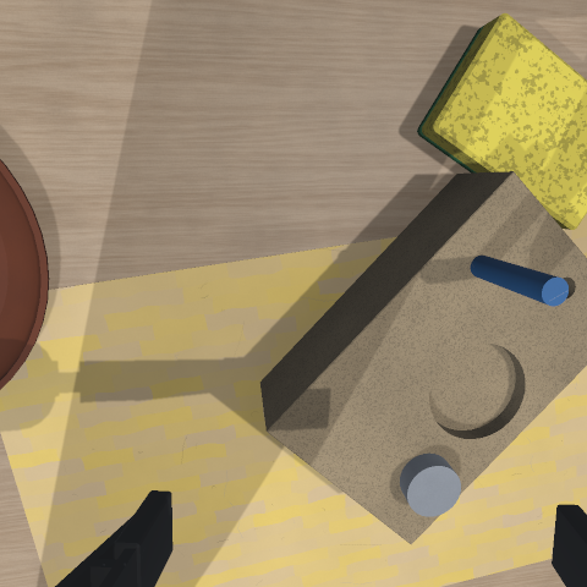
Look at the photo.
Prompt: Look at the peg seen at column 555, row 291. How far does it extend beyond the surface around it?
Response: 0.056 metres

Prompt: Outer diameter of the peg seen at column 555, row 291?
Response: 0.011 metres

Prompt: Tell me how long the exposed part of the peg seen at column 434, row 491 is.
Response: 0.012 metres

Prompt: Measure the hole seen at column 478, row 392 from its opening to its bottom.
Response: 0.009 metres

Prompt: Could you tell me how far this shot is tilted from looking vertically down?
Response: 14 deg

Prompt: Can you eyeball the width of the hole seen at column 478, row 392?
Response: 0.051 metres

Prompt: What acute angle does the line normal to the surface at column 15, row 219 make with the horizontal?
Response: 68 deg

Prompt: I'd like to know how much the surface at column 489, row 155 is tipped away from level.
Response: 2 deg

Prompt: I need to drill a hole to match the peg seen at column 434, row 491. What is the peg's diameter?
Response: 0.027 metres

